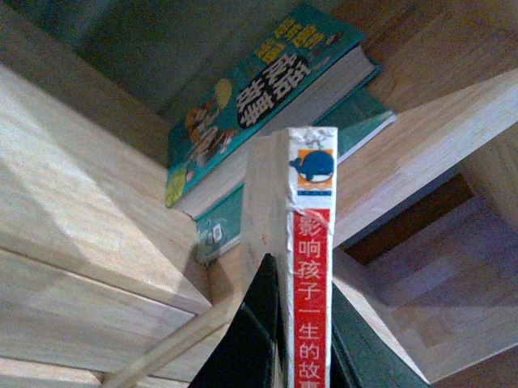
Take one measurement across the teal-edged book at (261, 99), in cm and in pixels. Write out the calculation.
True span ≈ 25.2 cm
Endpoints: (168, 175), (351, 27)
Span in the image = sqrt((351 - 168)^2 + (175 - 27)^2) = 235 px
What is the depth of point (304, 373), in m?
0.065
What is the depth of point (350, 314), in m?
0.075
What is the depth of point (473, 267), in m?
0.659
